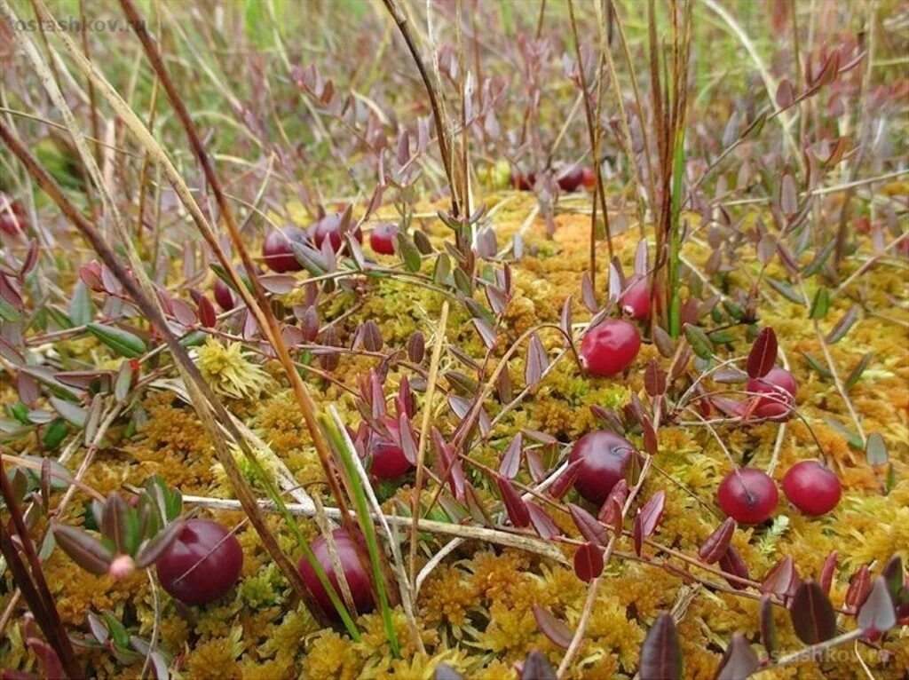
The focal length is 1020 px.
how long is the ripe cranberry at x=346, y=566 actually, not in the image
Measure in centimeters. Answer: 1.4 cm
